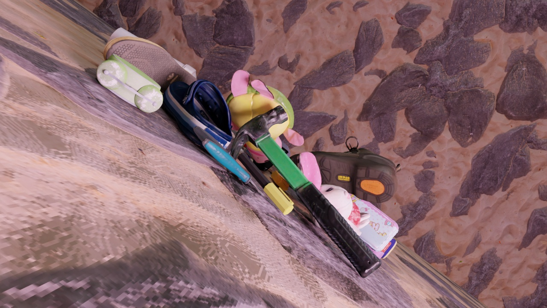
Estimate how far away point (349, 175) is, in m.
0.757
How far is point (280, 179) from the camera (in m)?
0.845
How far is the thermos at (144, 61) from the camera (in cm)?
91.9
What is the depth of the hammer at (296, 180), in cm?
60.7
